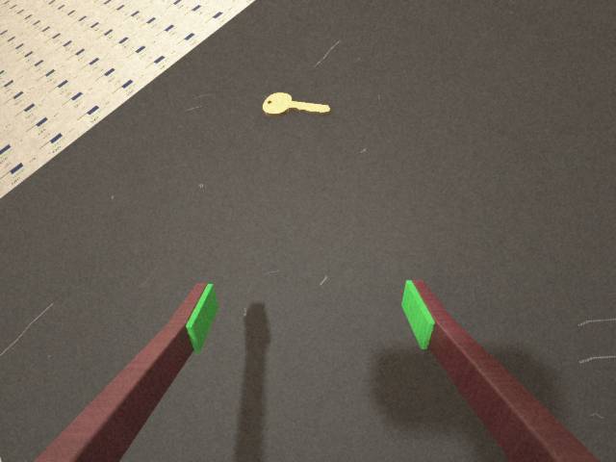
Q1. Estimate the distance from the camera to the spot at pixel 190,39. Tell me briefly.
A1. 161.0 centimeters, roughly.

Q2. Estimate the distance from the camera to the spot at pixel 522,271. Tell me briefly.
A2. 13.3 centimeters, roughly.

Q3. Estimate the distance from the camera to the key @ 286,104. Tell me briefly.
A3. 21.4 centimeters, roughly.

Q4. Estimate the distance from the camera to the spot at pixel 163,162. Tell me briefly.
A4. 21.7 centimeters, roughly.

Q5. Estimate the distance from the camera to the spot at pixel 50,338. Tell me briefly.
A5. 16.6 centimeters, roughly.

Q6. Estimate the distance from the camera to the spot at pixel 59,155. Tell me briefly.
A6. 24.8 centimeters, roughly.

